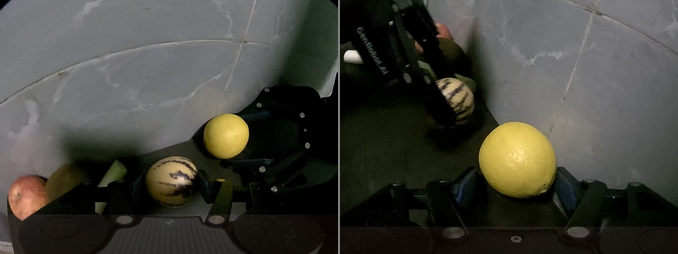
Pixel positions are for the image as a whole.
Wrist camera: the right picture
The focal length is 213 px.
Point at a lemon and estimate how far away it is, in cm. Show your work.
Location: (517, 160)
Opposite edges: (488, 135), (550, 187)
Size in pixels = √((550 - 488)² + (187 - 135)²) = 81 px
Actual size ≈ 5.7 cm
Depth = focal length × actual size / size in pixels = 213 × 5.7 / 81 = 15.0 cm
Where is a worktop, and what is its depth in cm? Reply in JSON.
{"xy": [357, 152], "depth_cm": 16.2}
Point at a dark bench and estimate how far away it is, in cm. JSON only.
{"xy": [372, 152], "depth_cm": 16.7}
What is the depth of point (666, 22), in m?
0.076
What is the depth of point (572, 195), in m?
0.100
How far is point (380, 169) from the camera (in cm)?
15.7
